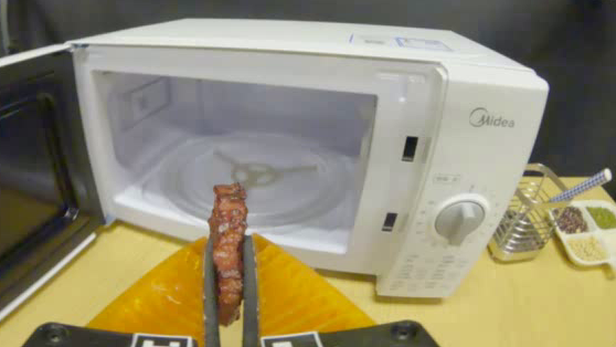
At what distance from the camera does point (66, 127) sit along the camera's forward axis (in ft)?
0.902

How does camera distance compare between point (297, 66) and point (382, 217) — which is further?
point (382, 217)

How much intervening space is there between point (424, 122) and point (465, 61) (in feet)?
0.189

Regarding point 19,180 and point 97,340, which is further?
point 19,180

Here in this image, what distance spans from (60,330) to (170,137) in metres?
0.446

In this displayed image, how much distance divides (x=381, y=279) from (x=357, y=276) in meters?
0.039

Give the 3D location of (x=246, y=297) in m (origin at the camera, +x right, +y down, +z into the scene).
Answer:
(-0.017, 0.047, 0.108)

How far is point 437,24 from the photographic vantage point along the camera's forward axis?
564 millimetres

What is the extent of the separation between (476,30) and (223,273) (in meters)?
0.641

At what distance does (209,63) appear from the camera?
25.6 cm

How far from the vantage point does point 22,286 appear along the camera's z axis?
240 millimetres

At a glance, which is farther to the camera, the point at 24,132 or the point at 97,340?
the point at 24,132

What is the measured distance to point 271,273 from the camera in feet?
0.413

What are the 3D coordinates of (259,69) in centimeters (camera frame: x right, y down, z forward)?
(-3.5, -8.8, 25.1)

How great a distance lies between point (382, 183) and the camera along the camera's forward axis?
0.950ft

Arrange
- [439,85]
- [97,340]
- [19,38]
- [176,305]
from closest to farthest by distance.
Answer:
[97,340]
[176,305]
[439,85]
[19,38]

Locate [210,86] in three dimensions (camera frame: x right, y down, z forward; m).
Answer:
(-0.157, -0.158, 0.537)

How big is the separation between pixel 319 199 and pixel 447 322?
0.221 meters

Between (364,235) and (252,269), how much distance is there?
0.214 m

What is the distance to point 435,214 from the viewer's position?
260 mm

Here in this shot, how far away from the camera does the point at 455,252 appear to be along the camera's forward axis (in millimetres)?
272

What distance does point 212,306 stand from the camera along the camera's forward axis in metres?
0.100

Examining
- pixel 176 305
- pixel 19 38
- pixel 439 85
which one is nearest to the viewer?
pixel 176 305
